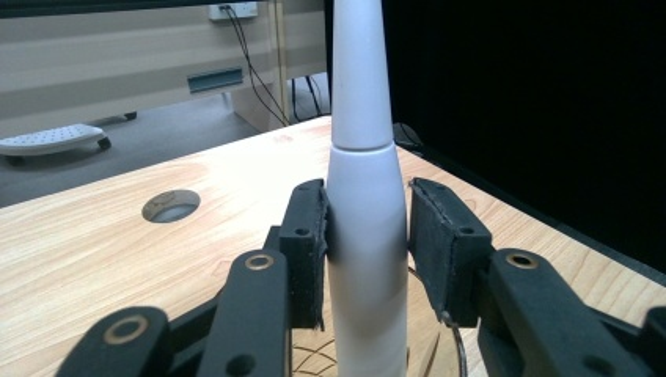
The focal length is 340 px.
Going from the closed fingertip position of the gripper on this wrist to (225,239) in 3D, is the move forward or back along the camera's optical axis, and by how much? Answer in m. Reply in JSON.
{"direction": "forward", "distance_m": 0.158}

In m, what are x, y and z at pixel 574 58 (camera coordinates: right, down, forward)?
(0.619, -0.334, 0.870)

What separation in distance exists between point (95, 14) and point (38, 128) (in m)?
0.392

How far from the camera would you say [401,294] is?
108 mm

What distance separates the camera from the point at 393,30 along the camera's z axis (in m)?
1.218

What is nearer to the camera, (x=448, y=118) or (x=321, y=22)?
(x=448, y=118)

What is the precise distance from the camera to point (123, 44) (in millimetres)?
1074

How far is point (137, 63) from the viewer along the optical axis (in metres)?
1.121

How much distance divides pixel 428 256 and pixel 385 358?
49mm

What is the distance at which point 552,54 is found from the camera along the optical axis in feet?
2.981

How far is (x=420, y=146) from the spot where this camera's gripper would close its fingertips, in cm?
136.5

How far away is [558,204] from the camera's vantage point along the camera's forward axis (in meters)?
1.030

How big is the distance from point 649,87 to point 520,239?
804mm

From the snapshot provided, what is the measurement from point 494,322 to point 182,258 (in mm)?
237

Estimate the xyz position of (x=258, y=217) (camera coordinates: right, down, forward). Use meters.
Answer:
(-0.065, 0.025, 0.293)

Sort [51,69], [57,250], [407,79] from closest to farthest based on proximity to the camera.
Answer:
[57,250]
[51,69]
[407,79]

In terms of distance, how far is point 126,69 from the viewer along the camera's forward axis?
1.112m

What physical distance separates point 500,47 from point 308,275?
115.8 cm

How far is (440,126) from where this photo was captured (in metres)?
1.311

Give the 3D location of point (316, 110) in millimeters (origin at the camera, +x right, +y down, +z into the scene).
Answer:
(-83, -381, 1668)

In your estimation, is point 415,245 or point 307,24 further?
point 307,24

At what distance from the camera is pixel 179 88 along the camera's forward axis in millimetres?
1235

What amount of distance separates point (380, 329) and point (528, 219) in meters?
0.244

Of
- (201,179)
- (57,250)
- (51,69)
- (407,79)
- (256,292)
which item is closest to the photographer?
(256,292)

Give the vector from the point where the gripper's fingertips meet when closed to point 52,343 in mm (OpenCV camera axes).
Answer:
(-174, 83, 85)

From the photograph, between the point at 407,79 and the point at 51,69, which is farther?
the point at 407,79

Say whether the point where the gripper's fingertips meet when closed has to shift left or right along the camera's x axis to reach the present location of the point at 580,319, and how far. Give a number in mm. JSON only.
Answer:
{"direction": "right", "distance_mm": 30}
